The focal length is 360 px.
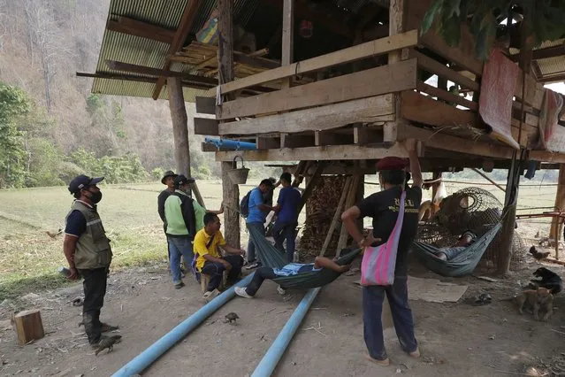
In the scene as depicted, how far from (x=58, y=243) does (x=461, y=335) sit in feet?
28.5

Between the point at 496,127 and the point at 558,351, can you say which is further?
the point at 496,127

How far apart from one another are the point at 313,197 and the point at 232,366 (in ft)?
13.5

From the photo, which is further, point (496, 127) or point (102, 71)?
point (102, 71)

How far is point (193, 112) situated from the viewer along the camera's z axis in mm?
43219

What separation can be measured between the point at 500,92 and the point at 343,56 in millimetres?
1864

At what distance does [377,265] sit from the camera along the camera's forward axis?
8.11ft

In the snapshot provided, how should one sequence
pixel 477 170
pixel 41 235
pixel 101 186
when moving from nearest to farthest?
pixel 477 170 → pixel 41 235 → pixel 101 186

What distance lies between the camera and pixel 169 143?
38000mm

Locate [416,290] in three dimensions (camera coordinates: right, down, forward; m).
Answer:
(1.60, 1.22, 4.25)

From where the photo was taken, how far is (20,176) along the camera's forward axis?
20.5 m

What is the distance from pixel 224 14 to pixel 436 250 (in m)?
3.83

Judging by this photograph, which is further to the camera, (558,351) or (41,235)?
(41,235)

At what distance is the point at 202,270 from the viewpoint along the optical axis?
13.8 feet

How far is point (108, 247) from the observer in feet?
10.8

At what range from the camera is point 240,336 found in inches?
129

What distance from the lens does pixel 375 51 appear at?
275cm

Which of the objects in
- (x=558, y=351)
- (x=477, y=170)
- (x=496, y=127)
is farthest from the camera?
(x=477, y=170)

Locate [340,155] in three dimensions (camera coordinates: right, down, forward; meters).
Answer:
(0.55, -0.31, 3.34)

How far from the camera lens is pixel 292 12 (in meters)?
3.56

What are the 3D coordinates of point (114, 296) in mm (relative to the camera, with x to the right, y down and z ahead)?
(-2213, 1427, 4695)

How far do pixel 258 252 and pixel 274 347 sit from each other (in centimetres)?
164

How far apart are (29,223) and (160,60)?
7.74 meters
